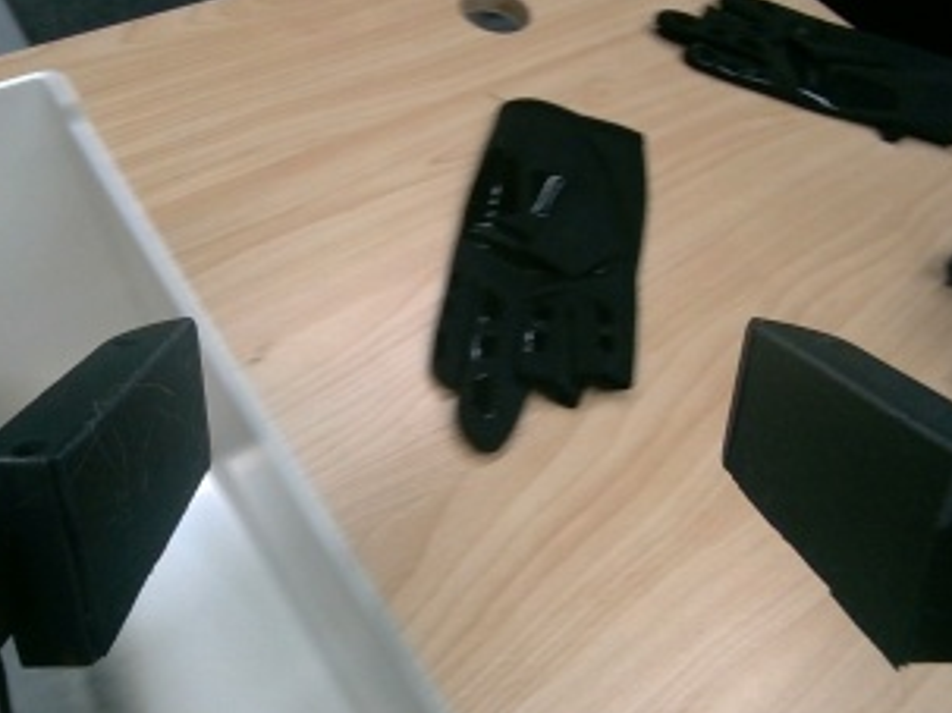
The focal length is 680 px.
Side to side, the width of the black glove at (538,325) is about 9 centimeters.
